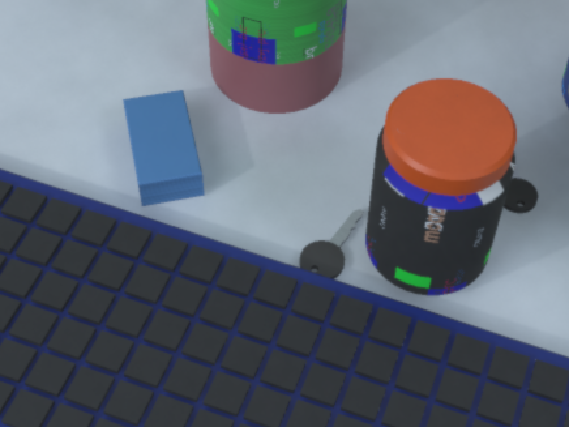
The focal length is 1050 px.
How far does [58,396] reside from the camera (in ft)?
1.55

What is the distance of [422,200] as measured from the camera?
454 mm

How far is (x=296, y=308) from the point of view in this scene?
49.5 centimetres

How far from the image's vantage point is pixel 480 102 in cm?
46.2

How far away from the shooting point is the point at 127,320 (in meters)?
0.49

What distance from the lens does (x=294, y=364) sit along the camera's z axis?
1.569ft
